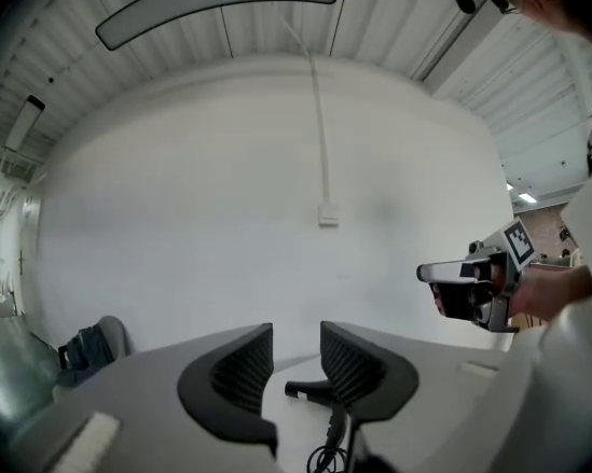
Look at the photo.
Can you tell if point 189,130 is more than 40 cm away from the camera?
yes
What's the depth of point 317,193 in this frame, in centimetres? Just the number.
71.4
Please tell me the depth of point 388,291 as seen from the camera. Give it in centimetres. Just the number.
68.2
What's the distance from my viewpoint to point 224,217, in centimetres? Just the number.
68.3
